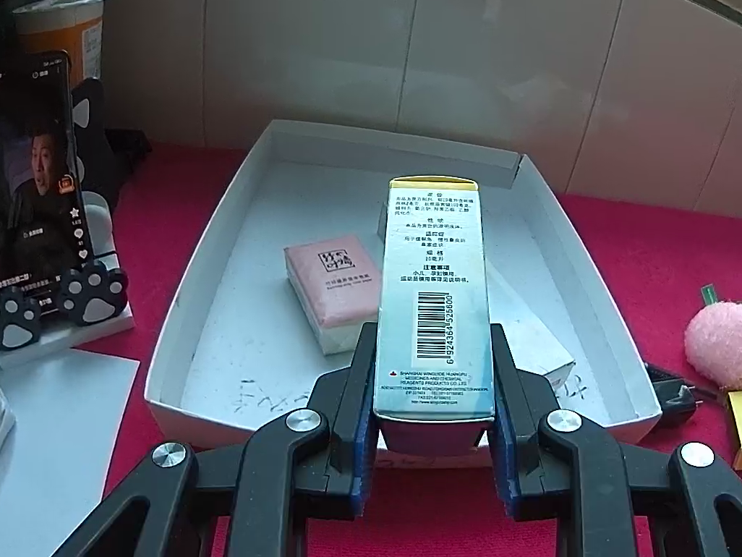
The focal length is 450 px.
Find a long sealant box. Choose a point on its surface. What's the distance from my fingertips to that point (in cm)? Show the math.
Where the fingertips would meet: at (427, 349), depth ~ 13.1 cm
Long sealant box: at (432, 365), depth ~ 9.0 cm
Ahead = object depth - fingertip depth = 9.0 - 13.1 = -4.1 cm
Right of the fingertips ~ 0.1 cm
Down from the fingertips ~ -0.7 cm
Distance = sqrt(ahead**2 + right**2 + down**2) = sqrt((-4.1)**2 + 0.1**2 + (-0.7)**2) = 4.2 cm
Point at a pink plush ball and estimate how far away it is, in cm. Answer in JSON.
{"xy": [730, 339], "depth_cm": 25.1}
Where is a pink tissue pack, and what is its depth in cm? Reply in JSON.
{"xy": [335, 280], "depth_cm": 24.9}
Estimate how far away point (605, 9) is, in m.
0.373
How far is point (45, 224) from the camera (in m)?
0.186
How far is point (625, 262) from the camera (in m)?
0.386
